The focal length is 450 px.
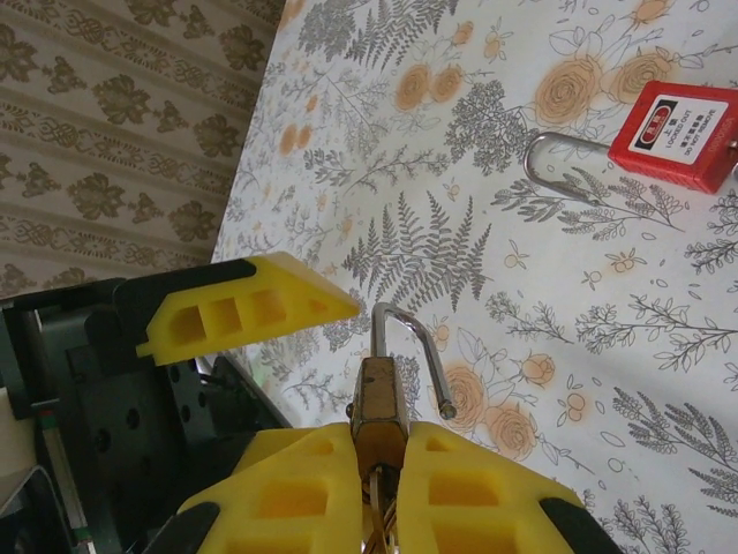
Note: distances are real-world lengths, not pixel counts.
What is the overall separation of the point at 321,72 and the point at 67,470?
1.573 ft

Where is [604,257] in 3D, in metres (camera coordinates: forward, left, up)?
(0.228, -0.119, 0.010)

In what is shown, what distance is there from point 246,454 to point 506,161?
22.7 centimetres

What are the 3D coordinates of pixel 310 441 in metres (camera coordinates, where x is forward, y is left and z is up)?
(0.082, 0.011, -0.030)

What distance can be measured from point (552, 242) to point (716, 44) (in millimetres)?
115

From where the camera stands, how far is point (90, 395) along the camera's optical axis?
12.7cm

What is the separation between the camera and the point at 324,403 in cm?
39.0

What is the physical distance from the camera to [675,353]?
0.645 ft

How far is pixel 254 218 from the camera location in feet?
1.901

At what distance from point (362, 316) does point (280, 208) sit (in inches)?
8.50

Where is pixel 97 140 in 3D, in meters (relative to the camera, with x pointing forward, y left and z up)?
(0.623, 0.384, 0.190)

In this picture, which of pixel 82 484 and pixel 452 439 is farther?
pixel 82 484

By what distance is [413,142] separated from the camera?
1.188 feet

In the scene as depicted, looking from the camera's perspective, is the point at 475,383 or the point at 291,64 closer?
the point at 475,383

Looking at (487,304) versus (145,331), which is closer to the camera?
(145,331)

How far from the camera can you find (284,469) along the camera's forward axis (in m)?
0.072

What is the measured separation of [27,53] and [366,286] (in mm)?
546

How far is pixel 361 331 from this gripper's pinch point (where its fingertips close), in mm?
277

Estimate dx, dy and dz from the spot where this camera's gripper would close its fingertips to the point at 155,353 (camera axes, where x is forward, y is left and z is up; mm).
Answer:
(34, 63, 14)

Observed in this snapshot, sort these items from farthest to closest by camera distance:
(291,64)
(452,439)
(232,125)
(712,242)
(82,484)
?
(232,125) > (291,64) > (712,242) > (82,484) > (452,439)

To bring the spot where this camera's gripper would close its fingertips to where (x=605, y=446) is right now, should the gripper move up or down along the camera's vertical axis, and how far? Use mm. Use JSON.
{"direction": "down", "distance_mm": 45}

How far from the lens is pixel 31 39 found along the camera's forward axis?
558 mm

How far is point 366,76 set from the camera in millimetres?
435

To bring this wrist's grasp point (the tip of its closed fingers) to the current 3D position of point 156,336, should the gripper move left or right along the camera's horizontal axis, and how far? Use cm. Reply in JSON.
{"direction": "left", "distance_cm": 6.2}

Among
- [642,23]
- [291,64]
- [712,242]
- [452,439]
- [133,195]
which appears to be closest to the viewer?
[452,439]

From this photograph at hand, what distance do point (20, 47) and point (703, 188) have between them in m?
0.726

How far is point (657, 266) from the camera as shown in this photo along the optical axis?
0.683 feet
